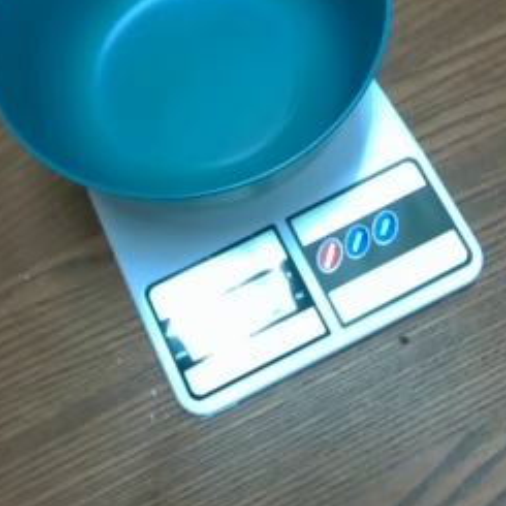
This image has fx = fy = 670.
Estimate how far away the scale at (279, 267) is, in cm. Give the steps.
Real span ~ 15.2 cm
Opposite edges: (139, 308), (439, 180)
Span in the image = sqrt((439 - 139)**2 + (308 - 180)**2) = 326 px
Depth = focal length * real span / span in the image = 670 * 15.2 / 326 = 31.2 cm
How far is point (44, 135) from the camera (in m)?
0.286
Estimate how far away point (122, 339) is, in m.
0.324
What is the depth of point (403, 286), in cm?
30.3
